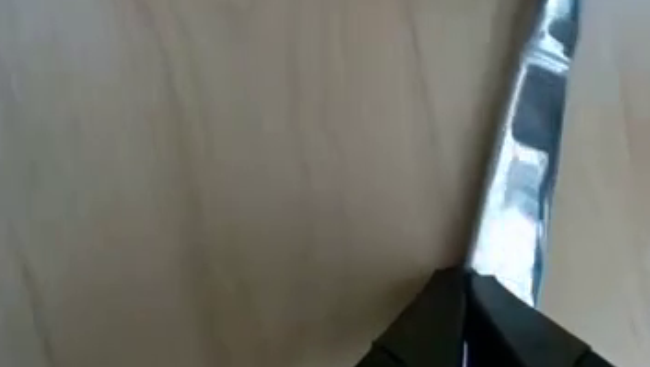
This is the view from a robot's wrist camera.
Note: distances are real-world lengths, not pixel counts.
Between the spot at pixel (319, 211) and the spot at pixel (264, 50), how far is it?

About 2.8 cm apart.

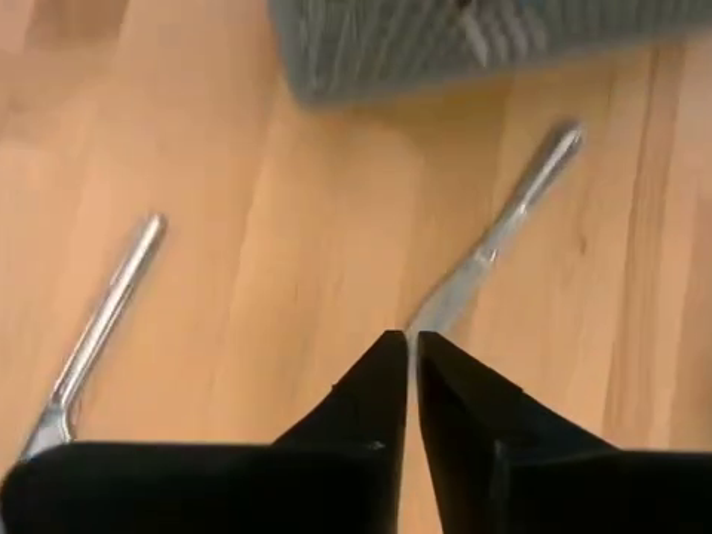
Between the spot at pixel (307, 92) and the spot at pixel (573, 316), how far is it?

About 21.5 cm apart.

